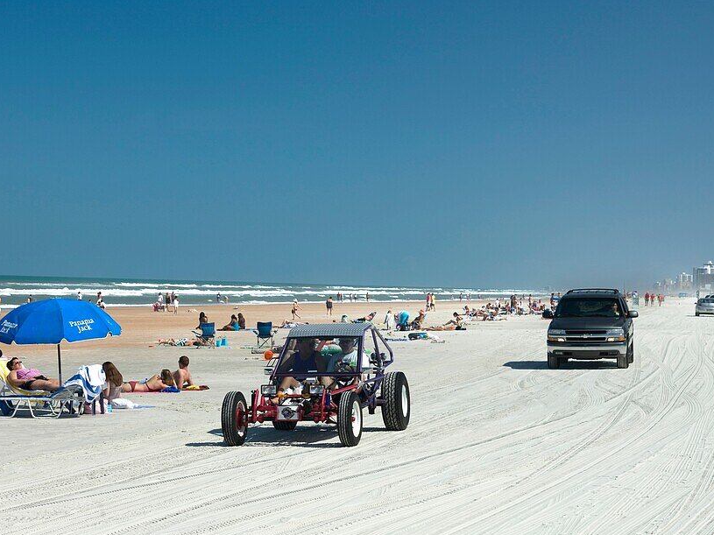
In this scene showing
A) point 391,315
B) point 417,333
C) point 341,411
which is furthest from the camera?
point 391,315

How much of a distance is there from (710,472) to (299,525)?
443 centimetres

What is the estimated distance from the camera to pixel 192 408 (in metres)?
14.6

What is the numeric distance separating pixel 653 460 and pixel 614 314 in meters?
13.0

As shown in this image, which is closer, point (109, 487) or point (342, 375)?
point (109, 487)

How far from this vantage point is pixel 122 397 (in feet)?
53.1

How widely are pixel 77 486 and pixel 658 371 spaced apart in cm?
1506

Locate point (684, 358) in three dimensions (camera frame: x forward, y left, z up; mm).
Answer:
(23620, -8773, -2439)

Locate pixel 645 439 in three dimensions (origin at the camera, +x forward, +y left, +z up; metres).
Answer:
(10.81, -3.53, -2.11)

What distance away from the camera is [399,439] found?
36.3 feet

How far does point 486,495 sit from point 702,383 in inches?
428

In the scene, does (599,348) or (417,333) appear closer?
(599,348)

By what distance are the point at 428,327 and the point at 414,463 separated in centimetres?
3228

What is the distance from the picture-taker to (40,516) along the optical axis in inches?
281

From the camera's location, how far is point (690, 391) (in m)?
16.0

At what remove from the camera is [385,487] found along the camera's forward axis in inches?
325

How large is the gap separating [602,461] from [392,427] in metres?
3.09

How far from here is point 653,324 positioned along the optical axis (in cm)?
4619

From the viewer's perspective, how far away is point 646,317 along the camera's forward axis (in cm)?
5763

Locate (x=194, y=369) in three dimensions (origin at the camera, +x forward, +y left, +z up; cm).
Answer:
(2212, 410, -256)

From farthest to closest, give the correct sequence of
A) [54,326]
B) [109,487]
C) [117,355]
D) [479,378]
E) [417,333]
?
[417,333] > [117,355] > [479,378] > [54,326] > [109,487]

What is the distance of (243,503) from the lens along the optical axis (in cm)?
759

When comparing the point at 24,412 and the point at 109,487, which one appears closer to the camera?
the point at 109,487
